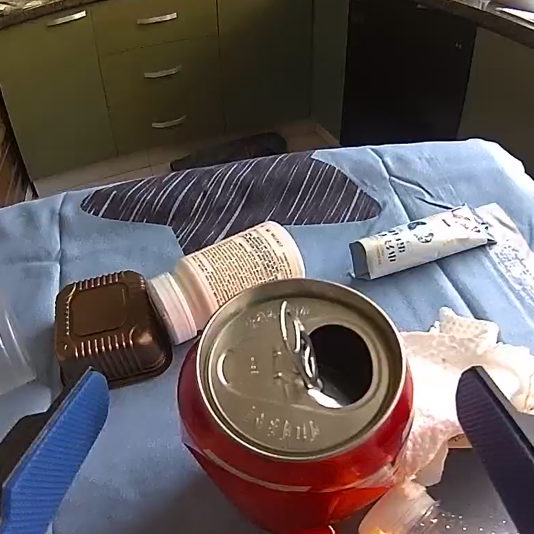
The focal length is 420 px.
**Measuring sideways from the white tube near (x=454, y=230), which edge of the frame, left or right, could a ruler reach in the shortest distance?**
right

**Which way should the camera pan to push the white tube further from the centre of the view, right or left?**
left

